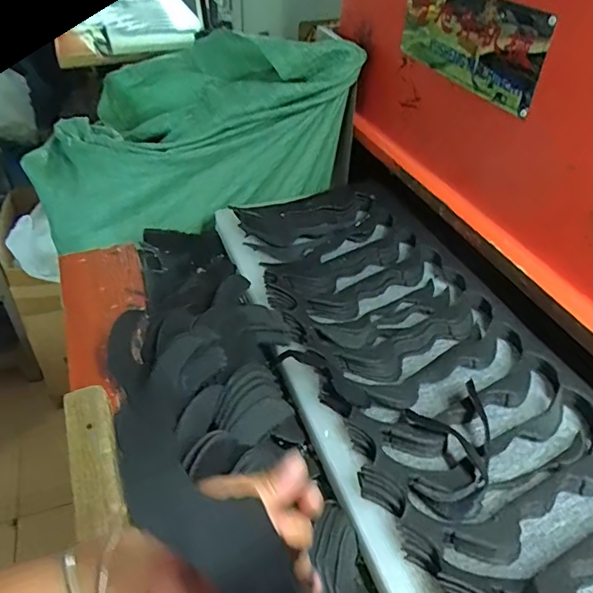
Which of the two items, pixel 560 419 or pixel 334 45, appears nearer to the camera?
pixel 560 419

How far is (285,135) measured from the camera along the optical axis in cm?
82.6

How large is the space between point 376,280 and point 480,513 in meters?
0.32

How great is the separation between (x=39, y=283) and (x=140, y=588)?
1.13 m

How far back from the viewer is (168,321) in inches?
23.24

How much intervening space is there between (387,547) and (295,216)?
48.4cm

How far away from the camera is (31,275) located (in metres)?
1.27

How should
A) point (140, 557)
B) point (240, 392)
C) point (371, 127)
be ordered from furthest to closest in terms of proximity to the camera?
point (371, 127), point (240, 392), point (140, 557)

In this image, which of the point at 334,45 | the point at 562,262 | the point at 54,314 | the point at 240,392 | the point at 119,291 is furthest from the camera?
the point at 54,314

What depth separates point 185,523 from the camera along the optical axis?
279mm

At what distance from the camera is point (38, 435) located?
1.62 m

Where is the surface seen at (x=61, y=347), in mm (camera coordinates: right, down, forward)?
(-676, 147, 1487)

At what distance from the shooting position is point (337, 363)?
1.915 ft

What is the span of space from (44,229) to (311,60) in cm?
74.0

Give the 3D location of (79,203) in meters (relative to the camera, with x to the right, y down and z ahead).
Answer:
(-0.346, -0.149, 0.828)

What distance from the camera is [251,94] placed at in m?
0.81

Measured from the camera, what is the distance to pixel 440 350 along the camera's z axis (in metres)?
0.62

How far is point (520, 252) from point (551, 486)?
26.4cm

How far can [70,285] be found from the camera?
70.5 cm

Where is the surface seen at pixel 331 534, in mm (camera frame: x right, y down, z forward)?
(29, 198, 430)

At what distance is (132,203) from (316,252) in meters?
0.33

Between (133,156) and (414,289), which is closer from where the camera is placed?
(414,289)

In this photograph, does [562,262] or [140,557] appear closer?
[140,557]
